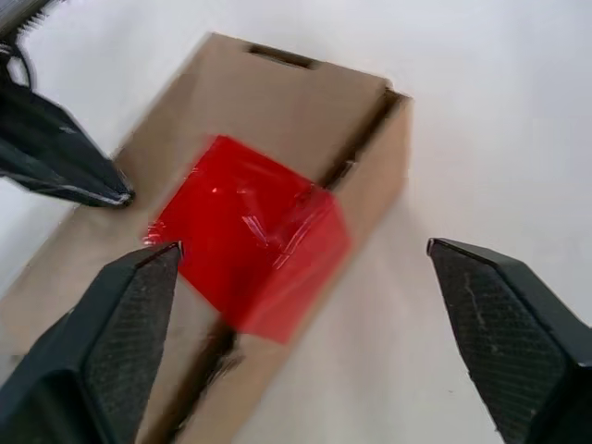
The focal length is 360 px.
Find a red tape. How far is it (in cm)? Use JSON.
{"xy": [262, 233], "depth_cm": 10.6}
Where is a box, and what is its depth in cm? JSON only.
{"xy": [329, 120], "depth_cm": 11.9}
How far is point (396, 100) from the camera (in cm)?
11.9
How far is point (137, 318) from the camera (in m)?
0.071
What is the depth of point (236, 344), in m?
0.105
